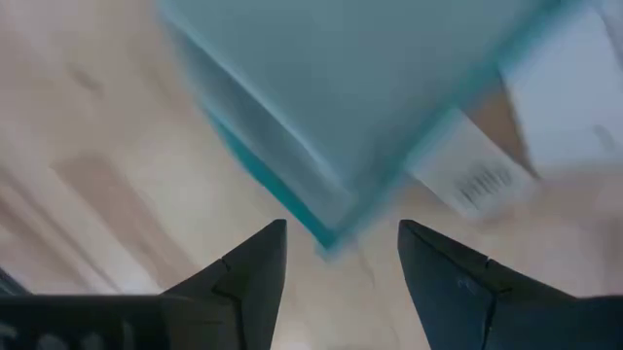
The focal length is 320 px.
Operator: Which one is deeper in the image, point column 318, row 193 or point column 540, row 56? Answer in JSON.
Robot: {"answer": "point column 318, row 193"}
Operator: Tell me which of point column 337, row 329 and point column 349, row 167 is more distant from the lens. Answer in JSON.
Robot: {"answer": "point column 337, row 329"}
Operator: Is point column 189, row 179 further back in the scene than point column 567, row 190? Answer in JSON.
Robot: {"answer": true}
Operator: How far is point column 366, row 192 from me, looking through this camera? Measure in centimetres. Answer in JSON.
Robot: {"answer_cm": 11.6}
